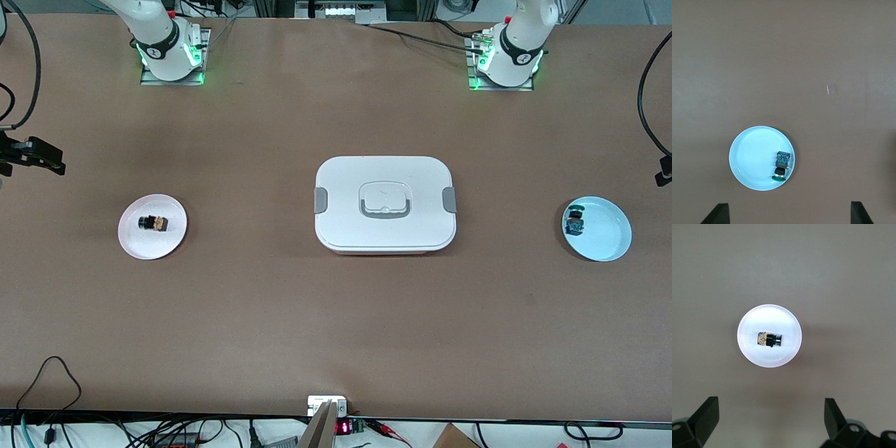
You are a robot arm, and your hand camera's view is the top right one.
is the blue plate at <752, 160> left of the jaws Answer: yes
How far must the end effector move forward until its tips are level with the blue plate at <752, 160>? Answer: 42.0 centimeters
